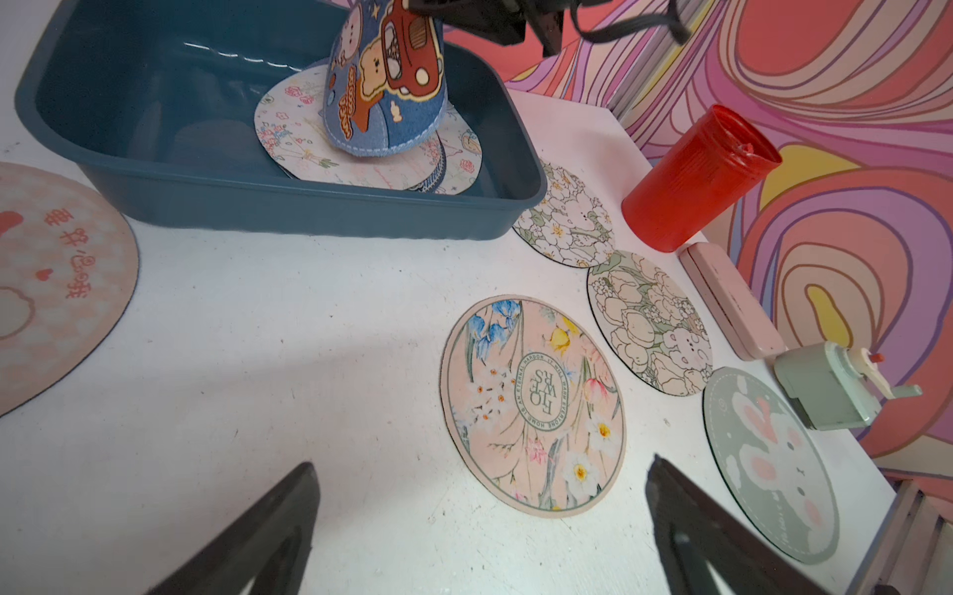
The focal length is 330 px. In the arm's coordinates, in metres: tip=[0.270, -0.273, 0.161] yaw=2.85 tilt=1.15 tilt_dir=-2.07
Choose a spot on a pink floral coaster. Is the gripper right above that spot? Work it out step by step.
Pink floral coaster: pixel (531, 397)
Going straight down, the gripper lands at: (379, 520)
Offset right in the image ≈ 0.112 m
Offset up in the image ≈ 0.085 m
Image right, in the arm's axes = (cos(yaw), sin(yaw)) = (cos(2.85), sin(2.85)) = (-0.958, 0.287)
Image up, in the arm's axes = (-sin(yaw), cos(yaw)) = (-0.287, -0.958)
Move = offset right × image right + offset up × image up = 0.112 × (-0.958, 0.287) + 0.085 × (-0.287, -0.958) = (-0.132, -0.049) m
New position = tip + move = (0.270, -0.273) + (-0.132, -0.049) = (0.138, -0.322) m
Distance to move = √((-0.132)² + (-0.049)²) = 0.141 m
Lined up (within 0.02 m)? 0.141 ≥ 0.02, so no
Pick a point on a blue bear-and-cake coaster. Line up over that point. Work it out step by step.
Blue bear-and-cake coaster: pixel (385, 100)
Going straight down, the gripper lands at: (379, 520)
Offset right in the image ≈ -0.058 m
Offset up in the image ≈ 0.274 m
Image right, in the arm's axes = (cos(yaw), sin(yaw)) = (cos(2.85), sin(2.85)) = (-0.958, 0.287)
Image up, in the arm's axes = (-sin(yaw), cos(yaw)) = (-0.287, -0.958)
Move = offset right × image right + offset up × image up = -0.058 × (-0.958, 0.287) + 0.274 × (-0.287, -0.958) = (-0.023, -0.279) m
New position = tip + move = (0.270, -0.273) + (-0.023, -0.279) = (0.247, -0.552) m
Distance to move = √((-0.023)² + (-0.279)²) = 0.280 m
Lined up before moving (within 0.02 m)? 0.280 ≥ 0.02, so no
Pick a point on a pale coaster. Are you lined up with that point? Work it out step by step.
Pale coaster: pixel (643, 311)
Going straight down, the gripper lands at: (379, 520)
Offset right in the image ≈ 0.274 m
Offset up in the image ≈ 0.203 m
Image right, in the arm's axes = (cos(yaw), sin(yaw)) = (cos(2.85), sin(2.85)) = (-0.958, 0.287)
Image up, in the arm's axes = (-sin(yaw), cos(yaw)) = (-0.287, -0.958)
Move = offset right × image right + offset up × image up = 0.274 × (-0.958, 0.287) + 0.203 × (-0.287, -0.958) = (-0.321, -0.116) m
New position = tip + move = (0.270, -0.273) + (-0.321, -0.116) = (-0.051, -0.389) m
Distance to move = √((-0.321)² + (-0.116)²) = 0.341 m
Lined up (within 0.02 m)? 0.341 ≥ 0.02, so no
